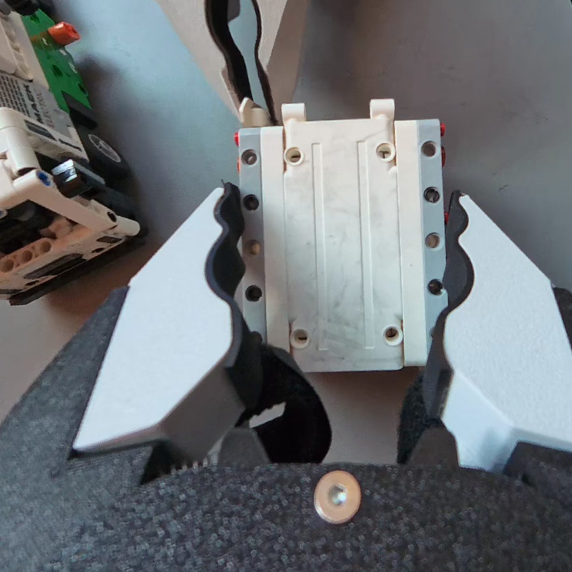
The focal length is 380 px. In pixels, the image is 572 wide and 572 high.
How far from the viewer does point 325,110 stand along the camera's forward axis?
0.190 meters

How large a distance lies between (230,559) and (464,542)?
2.8 centimetres

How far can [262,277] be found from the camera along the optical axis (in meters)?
0.139

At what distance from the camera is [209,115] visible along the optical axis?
0.664ft

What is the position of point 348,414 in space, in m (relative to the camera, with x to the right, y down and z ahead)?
(0.033, 0.058, 0.188)

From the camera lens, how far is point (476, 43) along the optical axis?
17.4 cm

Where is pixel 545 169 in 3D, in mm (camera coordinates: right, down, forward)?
(135, -60, 168)

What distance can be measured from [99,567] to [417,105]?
20.3cm

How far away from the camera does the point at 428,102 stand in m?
0.179

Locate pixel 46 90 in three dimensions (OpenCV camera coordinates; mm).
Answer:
(-98, -86, 168)

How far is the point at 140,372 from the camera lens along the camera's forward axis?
0.078 metres

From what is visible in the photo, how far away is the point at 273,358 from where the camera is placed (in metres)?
0.110

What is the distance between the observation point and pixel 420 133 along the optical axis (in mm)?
122

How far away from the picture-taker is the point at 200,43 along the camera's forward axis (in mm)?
133
